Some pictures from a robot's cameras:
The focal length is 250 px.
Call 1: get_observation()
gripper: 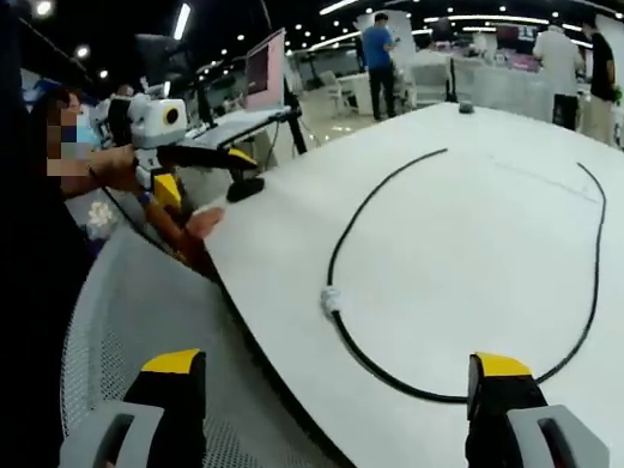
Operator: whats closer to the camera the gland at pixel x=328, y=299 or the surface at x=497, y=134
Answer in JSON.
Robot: {"result": "gland at pixel x=328, y=299"}
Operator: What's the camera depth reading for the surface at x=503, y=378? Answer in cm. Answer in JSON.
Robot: {"result_cm": 6}
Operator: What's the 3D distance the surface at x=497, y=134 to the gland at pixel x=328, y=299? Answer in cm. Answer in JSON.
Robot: {"result_cm": 75}
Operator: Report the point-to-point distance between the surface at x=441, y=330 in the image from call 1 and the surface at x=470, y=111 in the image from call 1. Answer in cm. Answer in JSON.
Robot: {"result_cm": 104}
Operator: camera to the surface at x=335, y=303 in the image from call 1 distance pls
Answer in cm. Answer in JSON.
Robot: {"result_cm": 30}
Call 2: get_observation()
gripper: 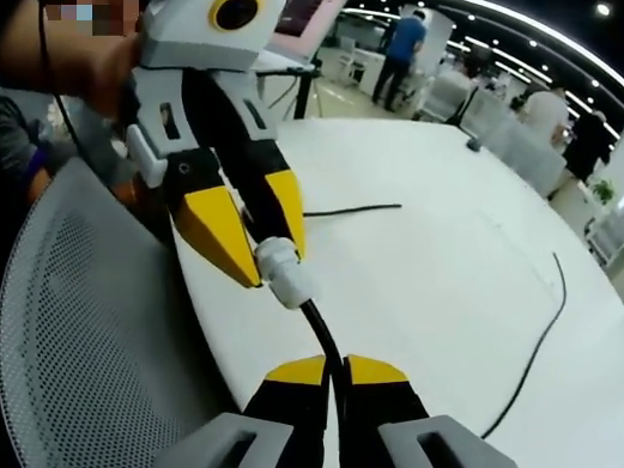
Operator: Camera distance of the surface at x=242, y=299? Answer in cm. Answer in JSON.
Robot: {"result_cm": 26}
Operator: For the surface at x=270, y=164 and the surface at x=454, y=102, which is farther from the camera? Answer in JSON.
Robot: {"result": "surface at x=454, y=102"}
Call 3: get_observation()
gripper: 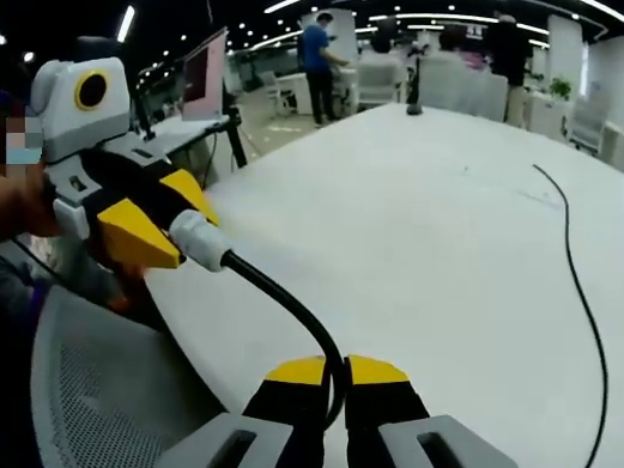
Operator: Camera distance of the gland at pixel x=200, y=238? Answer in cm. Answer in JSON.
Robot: {"result_cm": 10}
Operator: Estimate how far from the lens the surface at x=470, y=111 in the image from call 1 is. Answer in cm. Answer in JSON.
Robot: {"result_cm": 85}
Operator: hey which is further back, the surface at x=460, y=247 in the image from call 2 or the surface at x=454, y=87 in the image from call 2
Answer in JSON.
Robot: {"result": "surface at x=454, y=87 in the image from call 2"}
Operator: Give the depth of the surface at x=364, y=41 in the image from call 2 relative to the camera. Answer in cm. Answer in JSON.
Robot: {"result_cm": 416}
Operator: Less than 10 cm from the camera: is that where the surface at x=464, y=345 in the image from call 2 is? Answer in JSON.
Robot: {"result": false}
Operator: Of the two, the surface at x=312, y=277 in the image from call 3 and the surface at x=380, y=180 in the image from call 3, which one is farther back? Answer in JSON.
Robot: {"result": "surface at x=380, y=180 in the image from call 3"}
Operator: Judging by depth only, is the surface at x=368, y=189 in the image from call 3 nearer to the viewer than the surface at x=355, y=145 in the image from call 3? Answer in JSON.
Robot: {"result": true}
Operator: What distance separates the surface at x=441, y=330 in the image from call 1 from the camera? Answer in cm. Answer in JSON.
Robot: {"result_cm": 22}
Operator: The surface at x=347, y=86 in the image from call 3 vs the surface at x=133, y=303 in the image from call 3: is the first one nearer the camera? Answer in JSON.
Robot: {"result": false}
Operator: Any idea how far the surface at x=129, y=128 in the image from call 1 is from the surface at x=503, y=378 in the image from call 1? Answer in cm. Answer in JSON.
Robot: {"result_cm": 43}
